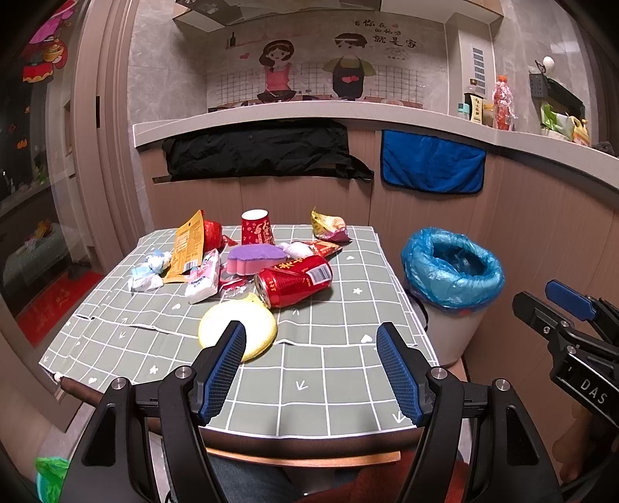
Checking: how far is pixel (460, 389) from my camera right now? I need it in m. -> 0.060 m.
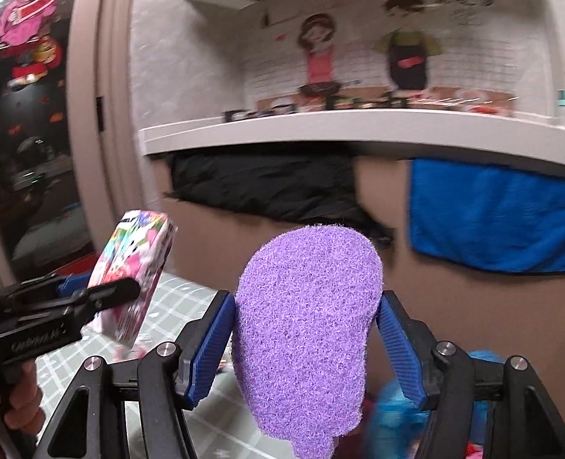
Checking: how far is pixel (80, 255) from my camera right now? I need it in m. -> 1.098 m.
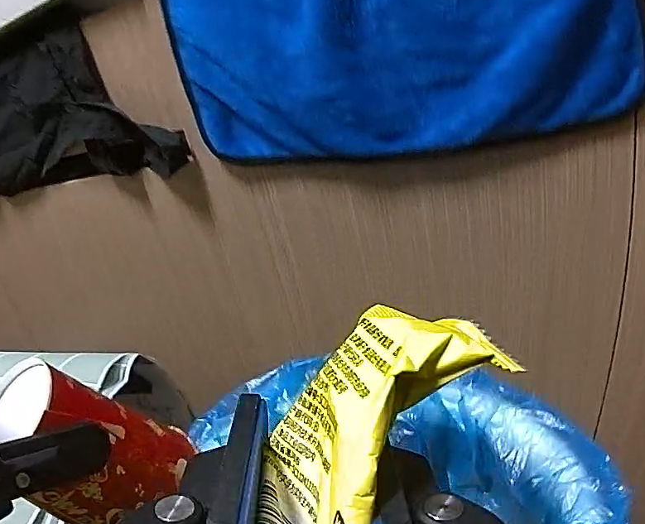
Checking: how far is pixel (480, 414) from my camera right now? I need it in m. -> 0.247 m.
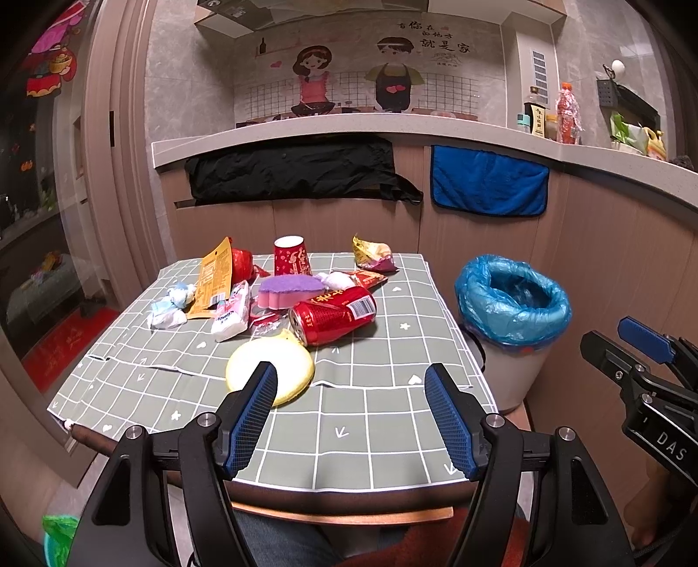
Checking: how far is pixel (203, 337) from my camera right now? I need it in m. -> 0.346 m.
